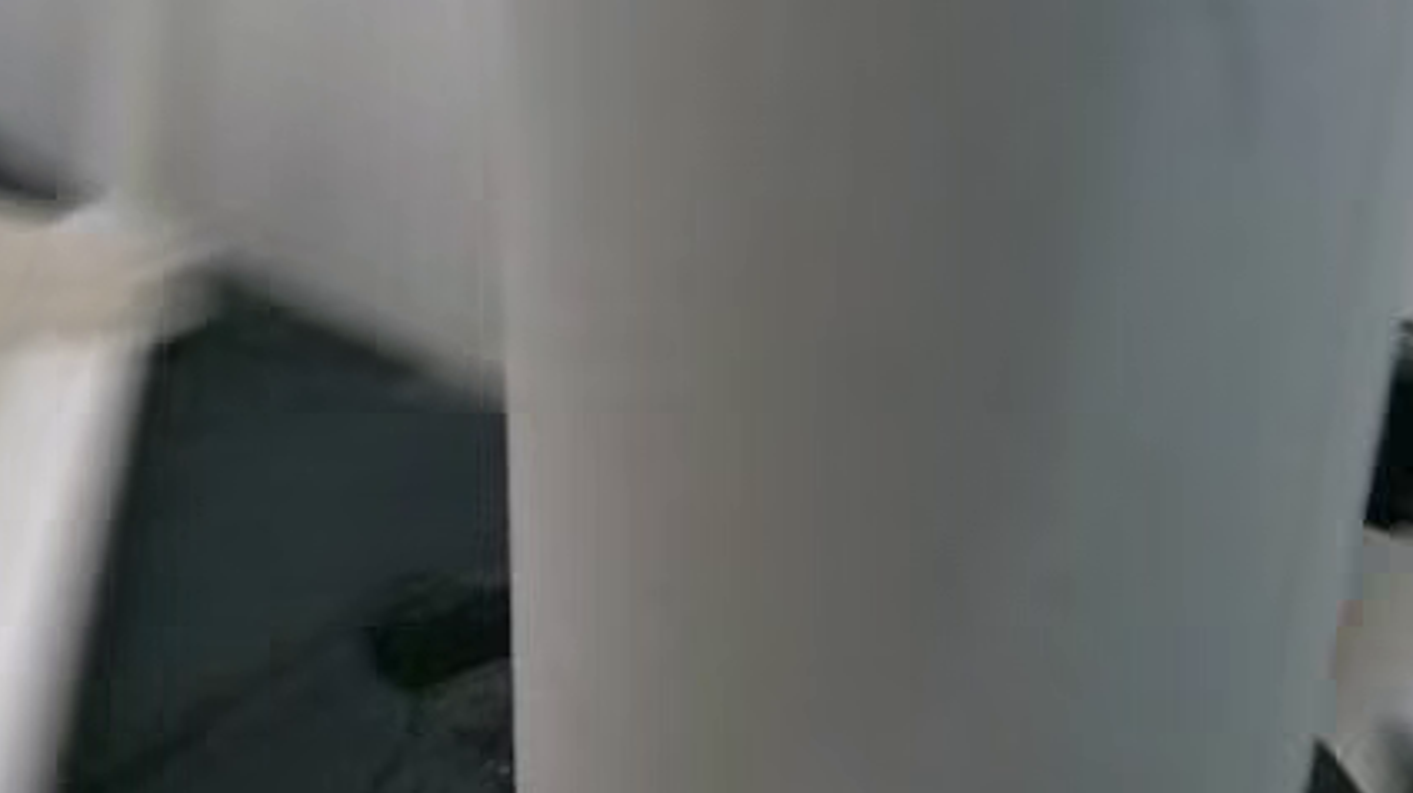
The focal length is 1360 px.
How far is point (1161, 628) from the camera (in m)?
0.061
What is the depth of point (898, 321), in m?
0.058
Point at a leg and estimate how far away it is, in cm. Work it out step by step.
Pixel: (928, 538)
Edges: (514, 573), (1348, 573)
Apparent size = 1348 − 514 = 834 px
Physical size ≈ 4.0 cm
Depth = focal length × physical size ÷ apparent size = 1360 × 4.0 ÷ 834 = 6.5 cm
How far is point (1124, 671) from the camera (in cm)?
6.0
